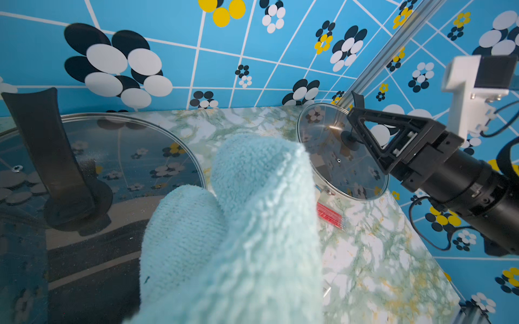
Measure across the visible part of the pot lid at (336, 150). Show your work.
Real span ≈ 29.9 cm
Edge pixels: (308, 106), (368, 199)
Apparent span = √((368 − 308)² + (199 − 106)²) = 111 px
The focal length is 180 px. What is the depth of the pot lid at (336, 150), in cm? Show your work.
Depth = focal length × real span ÷ apparent span = 180 × 29.9 ÷ 111 = 48.5 cm
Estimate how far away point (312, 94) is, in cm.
67.9
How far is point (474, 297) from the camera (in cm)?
52.7
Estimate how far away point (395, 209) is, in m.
0.613
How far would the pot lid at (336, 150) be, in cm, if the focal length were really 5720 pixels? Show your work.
Depth = focal length × real span ÷ apparent span = 5720 × 29.9 ÷ 111 = 1540.8 cm
